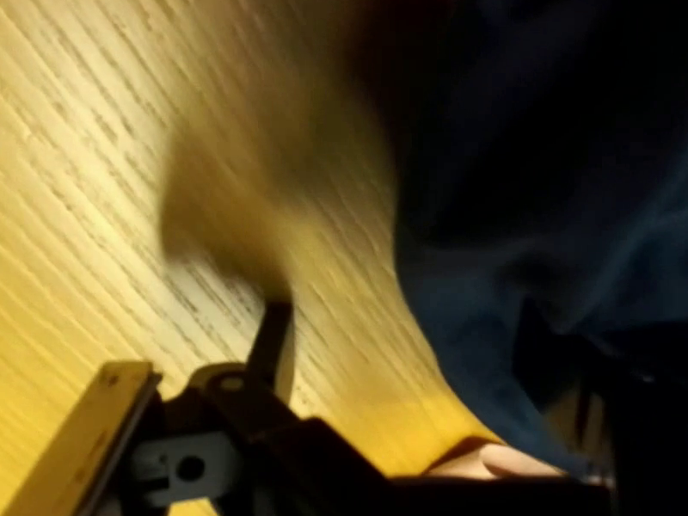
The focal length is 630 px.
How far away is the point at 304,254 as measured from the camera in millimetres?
158

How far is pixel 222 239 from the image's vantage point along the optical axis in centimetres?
15.4

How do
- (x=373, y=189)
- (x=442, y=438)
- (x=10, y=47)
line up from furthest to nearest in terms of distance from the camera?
(x=442, y=438) > (x=373, y=189) > (x=10, y=47)

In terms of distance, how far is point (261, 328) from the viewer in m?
0.15

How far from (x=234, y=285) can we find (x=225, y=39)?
60mm

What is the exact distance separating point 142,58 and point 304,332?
0.260 ft

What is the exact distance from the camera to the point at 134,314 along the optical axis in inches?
6.35

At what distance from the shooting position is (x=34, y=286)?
15.4cm

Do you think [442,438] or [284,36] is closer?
[284,36]

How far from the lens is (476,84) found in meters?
0.13

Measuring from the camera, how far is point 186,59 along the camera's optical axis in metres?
0.13

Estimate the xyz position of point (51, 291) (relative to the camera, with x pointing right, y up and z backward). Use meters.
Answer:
(-0.074, -0.008, -0.155)

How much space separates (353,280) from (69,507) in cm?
9.5

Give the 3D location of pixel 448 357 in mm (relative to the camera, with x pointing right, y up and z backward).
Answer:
(26, -25, -159)

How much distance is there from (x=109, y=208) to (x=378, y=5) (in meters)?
0.08

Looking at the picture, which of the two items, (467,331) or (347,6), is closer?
(347,6)

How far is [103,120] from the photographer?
0.14m
